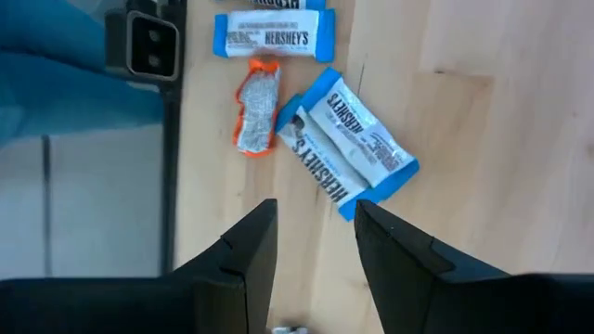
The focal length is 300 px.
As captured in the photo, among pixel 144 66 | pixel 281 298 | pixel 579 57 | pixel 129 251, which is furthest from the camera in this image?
pixel 129 251

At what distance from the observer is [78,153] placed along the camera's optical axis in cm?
148.8

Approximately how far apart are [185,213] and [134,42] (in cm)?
14.8

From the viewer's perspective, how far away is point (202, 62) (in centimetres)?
24.8

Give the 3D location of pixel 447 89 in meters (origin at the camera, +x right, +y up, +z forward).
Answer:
(0.094, 0.047, 0.184)

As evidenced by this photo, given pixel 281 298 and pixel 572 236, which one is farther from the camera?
pixel 281 298

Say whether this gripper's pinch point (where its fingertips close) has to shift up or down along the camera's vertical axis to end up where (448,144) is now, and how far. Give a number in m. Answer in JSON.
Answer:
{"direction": "up", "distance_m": 0.032}

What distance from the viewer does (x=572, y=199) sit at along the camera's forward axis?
0.17 m

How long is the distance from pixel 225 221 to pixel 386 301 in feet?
0.66

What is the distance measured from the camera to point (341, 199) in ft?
0.68

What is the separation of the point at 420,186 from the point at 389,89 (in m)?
0.07

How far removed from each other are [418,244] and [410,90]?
14.5 cm

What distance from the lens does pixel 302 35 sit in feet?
0.67

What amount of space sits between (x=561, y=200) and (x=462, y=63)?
97 mm

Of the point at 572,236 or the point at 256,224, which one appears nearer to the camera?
the point at 256,224

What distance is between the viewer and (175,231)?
285 millimetres

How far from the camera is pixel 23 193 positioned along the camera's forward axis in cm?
164.8

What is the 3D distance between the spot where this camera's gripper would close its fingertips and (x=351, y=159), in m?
0.09

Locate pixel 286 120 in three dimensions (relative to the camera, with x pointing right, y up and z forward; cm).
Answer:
(-0.6, 3.3, 21.8)

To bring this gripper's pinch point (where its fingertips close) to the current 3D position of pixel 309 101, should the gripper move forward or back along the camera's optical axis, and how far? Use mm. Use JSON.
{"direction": "forward", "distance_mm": 97}

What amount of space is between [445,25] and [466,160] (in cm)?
8.3

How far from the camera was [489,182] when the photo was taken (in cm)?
18.2

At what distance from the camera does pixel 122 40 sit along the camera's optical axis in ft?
0.69

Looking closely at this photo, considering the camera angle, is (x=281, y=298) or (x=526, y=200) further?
(x=281, y=298)

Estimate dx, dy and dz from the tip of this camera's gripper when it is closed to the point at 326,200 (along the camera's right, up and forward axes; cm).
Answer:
(1.2, -0.8, 11.5)

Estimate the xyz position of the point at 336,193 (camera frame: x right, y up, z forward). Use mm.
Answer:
(28, -19, 209)

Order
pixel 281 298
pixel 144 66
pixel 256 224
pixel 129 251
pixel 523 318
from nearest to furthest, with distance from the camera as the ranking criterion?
pixel 523 318 → pixel 256 224 → pixel 144 66 → pixel 281 298 → pixel 129 251
